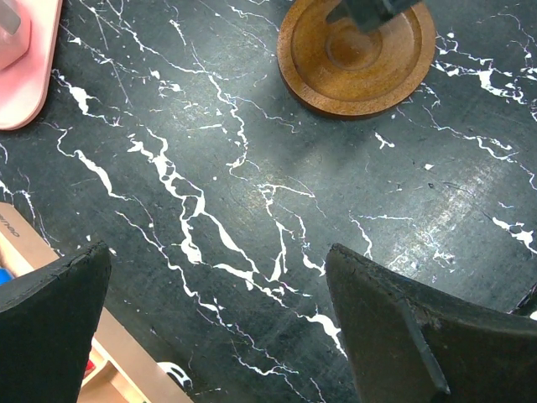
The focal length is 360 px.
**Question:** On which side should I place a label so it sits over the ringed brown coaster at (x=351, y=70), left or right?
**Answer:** Right

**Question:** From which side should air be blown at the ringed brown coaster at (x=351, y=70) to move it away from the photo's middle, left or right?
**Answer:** Left

